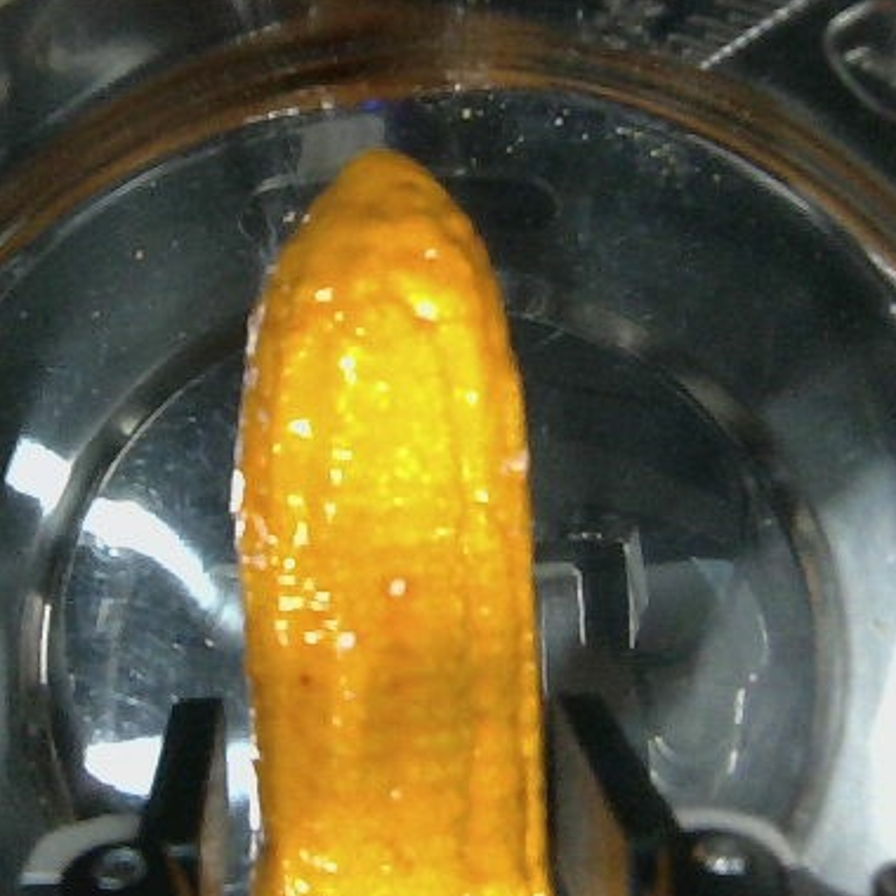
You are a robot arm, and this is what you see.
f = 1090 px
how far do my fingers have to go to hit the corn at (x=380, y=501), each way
It's 0.3cm left, 4.6cm up and 3.0cm back.

